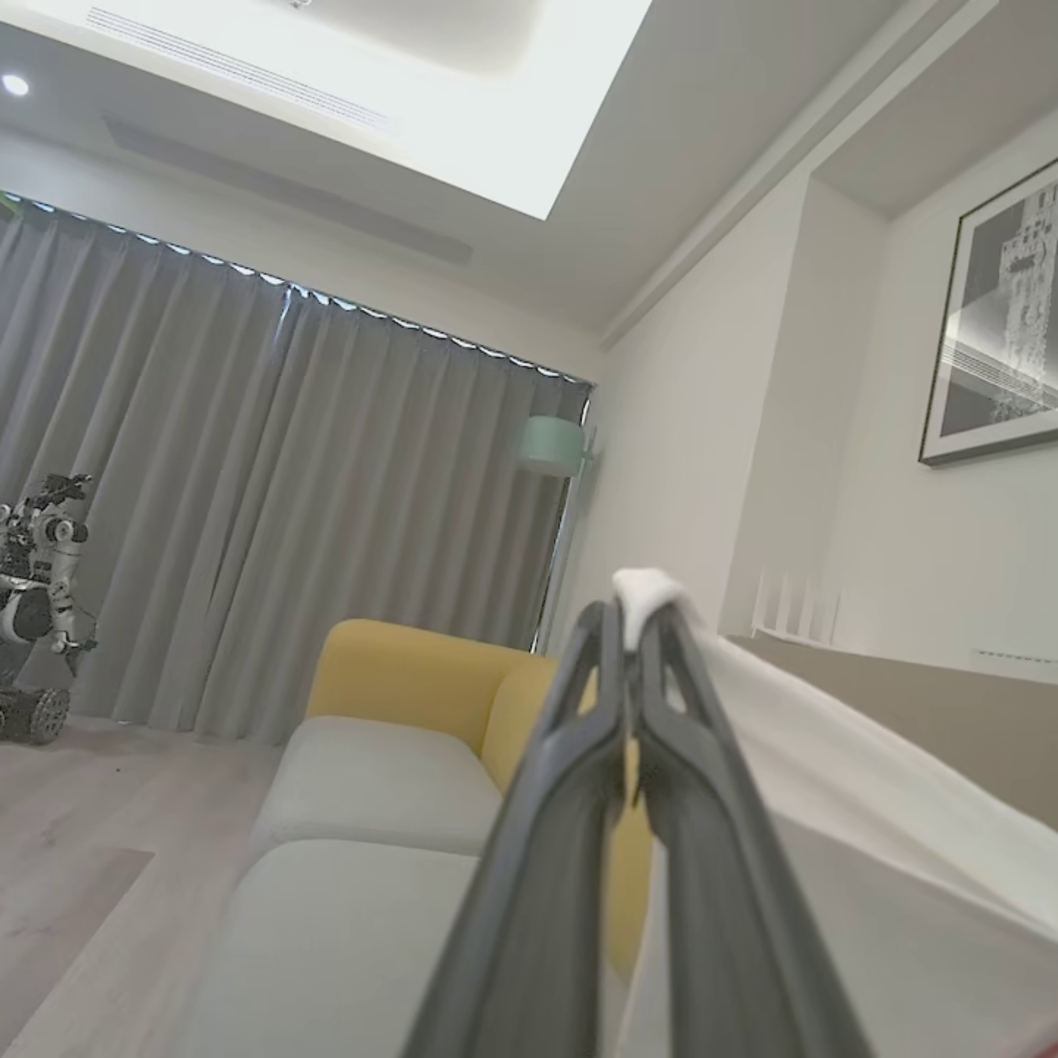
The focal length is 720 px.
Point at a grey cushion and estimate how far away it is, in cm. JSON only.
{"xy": [378, 781], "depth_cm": 170.1}
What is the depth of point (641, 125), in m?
2.244
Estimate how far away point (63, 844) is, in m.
1.767
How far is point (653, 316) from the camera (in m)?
3.053
